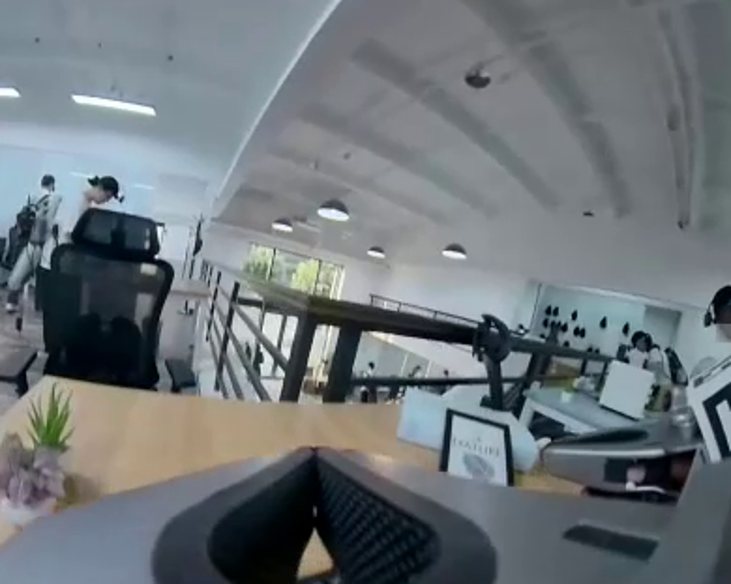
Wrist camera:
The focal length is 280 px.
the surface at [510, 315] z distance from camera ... 6.5 metres
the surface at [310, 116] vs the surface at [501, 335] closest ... the surface at [501, 335]
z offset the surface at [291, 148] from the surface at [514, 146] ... 0.9 metres
